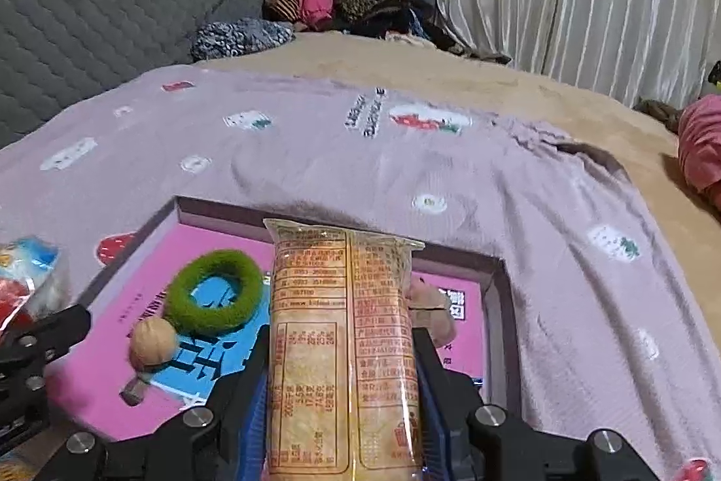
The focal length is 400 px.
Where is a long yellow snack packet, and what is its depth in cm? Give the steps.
Location: (342, 368)
Endpoints: (269, 369), (415, 370)
Apparent span = sqrt((415 - 269)^2 + (370 - 369)^2) = 146 px
True span ≈ 3.6 cm
Distance from the camera = focal length * true span / apparent span = 400 * 3.6 / 146 = 9.9 cm
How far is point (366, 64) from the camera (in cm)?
101.7
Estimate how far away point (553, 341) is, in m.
0.277
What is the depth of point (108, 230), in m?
0.345
